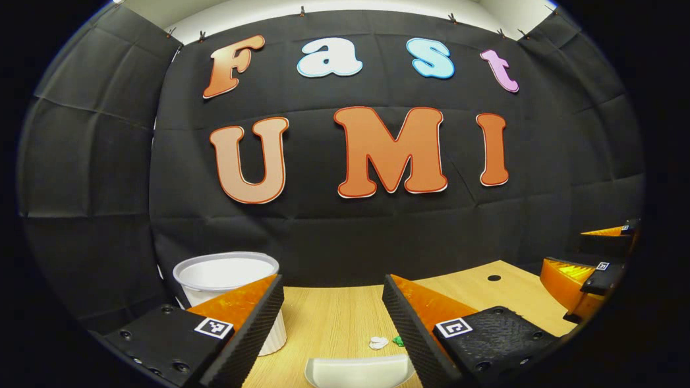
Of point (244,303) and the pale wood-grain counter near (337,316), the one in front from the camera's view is point (244,303).
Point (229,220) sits 649 millimetres from the camera.
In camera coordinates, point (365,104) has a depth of 619 millimetres.
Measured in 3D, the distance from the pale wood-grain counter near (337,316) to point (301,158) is 537 millimetres.
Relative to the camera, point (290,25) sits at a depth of 589 millimetres.
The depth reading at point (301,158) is 626 millimetres.
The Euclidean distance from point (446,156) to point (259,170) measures 612 millimetres.
